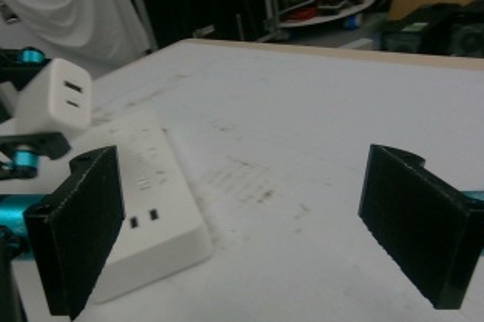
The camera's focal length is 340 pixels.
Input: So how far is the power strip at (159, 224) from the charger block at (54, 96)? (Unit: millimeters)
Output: 101
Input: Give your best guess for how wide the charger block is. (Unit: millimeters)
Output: 49
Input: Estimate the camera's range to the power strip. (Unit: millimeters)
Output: 215
